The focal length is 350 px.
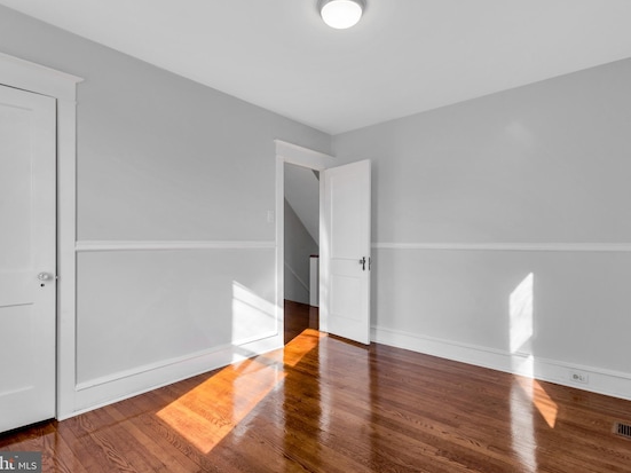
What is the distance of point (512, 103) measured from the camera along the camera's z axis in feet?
10.1

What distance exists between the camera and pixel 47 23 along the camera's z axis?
231cm

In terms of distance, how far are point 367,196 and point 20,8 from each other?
308 centimetres

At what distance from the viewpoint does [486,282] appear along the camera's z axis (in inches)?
127

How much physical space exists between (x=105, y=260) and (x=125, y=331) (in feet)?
1.80

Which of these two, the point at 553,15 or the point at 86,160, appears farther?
the point at 86,160

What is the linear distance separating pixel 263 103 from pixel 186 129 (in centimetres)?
89

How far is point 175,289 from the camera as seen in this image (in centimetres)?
294

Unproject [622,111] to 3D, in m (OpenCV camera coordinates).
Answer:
(2.34, -0.95, 2.55)

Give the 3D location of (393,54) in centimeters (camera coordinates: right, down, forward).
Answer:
(58, -136, 255)

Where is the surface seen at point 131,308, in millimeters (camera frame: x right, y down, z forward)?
(-1383, 542, 2680)

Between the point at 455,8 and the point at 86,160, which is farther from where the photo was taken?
the point at 86,160

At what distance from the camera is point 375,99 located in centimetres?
337

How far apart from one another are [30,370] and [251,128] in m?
2.57

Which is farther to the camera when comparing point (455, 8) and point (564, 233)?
point (564, 233)

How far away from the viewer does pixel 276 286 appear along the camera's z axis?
376 centimetres

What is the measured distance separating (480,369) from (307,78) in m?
3.04

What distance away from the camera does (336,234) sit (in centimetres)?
429

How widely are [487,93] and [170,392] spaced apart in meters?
3.76

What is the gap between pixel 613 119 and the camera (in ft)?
8.47

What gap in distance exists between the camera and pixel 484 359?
322 cm
